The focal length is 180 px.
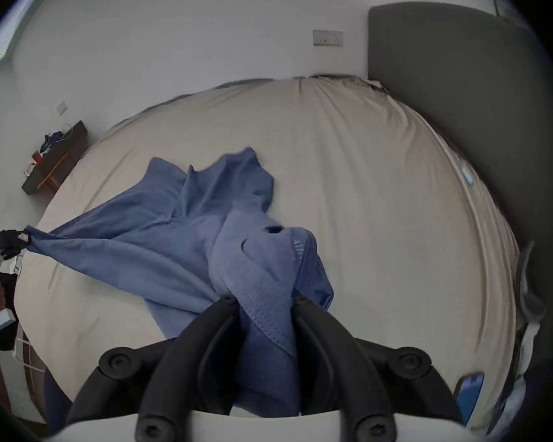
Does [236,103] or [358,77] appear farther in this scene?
[358,77]

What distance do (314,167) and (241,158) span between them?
149 mm

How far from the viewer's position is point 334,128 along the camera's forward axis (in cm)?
43.9

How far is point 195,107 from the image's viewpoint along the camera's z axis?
694mm

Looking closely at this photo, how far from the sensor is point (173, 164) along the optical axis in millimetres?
384

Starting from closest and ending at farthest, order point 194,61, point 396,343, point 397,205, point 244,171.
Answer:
1. point 396,343
2. point 397,205
3. point 244,171
4. point 194,61

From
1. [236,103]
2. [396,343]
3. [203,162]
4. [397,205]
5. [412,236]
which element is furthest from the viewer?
[236,103]

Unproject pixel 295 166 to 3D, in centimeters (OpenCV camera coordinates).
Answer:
(3.9, -11.0, 35.9)

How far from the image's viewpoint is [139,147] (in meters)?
0.534

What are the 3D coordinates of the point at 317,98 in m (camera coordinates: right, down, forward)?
(0.164, -0.462, 0.589)

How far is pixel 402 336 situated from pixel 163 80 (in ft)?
4.903

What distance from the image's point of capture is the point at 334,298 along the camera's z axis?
0.693 ft

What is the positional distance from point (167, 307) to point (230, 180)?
0.236 meters

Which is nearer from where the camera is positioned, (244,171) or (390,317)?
(390,317)

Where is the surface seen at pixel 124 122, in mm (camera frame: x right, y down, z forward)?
(-1083, -703, 876)

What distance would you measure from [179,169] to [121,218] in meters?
0.171

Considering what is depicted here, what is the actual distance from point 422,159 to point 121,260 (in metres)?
0.664

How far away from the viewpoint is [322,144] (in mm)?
399

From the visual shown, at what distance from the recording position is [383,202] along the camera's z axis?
287 millimetres

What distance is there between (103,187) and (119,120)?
1069 mm

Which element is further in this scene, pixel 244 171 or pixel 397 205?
pixel 244 171

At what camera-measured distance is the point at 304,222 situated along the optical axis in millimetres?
281

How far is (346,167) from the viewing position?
13.61 inches
